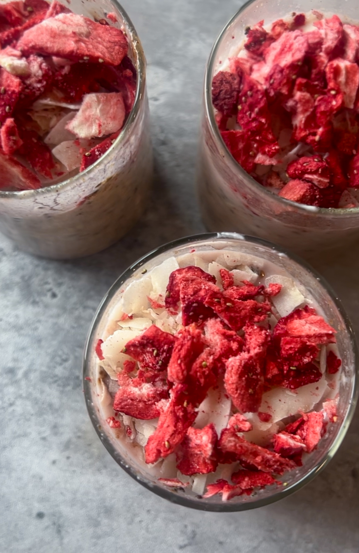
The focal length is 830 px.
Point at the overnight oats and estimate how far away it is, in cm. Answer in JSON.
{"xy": [221, 372], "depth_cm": 22.0}
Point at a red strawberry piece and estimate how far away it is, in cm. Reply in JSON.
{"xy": [75, 40], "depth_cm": 22.6}
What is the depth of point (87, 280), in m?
0.286
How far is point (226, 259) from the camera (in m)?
0.236
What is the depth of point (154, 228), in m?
0.291
